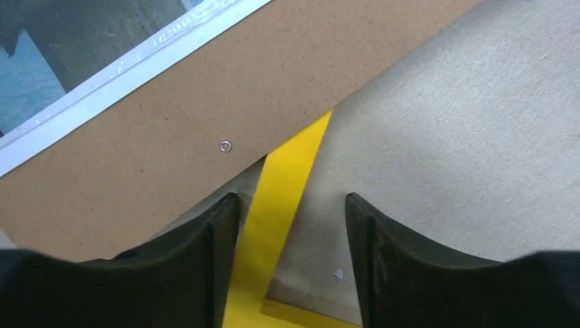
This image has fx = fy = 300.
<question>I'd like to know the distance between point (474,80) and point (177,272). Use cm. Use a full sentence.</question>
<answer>The distance of point (474,80) from point (177,272) is about 14.9 centimeters.</answer>
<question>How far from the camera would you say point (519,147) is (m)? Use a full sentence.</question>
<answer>Looking through the camera, point (519,147) is about 0.146 meters away.</answer>
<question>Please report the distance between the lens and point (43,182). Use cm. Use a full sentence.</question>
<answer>In camera coordinates, point (43,182) has a depth of 14.2 centimeters.</answer>
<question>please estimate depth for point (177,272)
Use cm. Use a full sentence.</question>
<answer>Point (177,272) sits 7.0 centimeters from the camera.</answer>
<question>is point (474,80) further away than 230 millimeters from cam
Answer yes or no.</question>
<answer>No</answer>
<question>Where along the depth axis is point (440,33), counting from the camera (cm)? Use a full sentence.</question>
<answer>Point (440,33) lies at roughly 13.6 centimeters from the camera.</answer>
